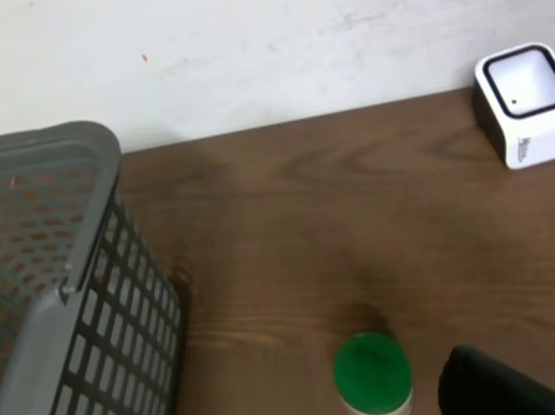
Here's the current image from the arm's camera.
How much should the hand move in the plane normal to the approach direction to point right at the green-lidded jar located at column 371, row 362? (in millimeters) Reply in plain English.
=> To line the gripper up with the green-lidded jar located at column 371, row 362 in its own frame, it should move 142 mm right and 237 mm down.
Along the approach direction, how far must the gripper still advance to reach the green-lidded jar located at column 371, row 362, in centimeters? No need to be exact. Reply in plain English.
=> The along-axis distance from the fingertips to the green-lidded jar located at column 371, row 362 works out to 24 cm.
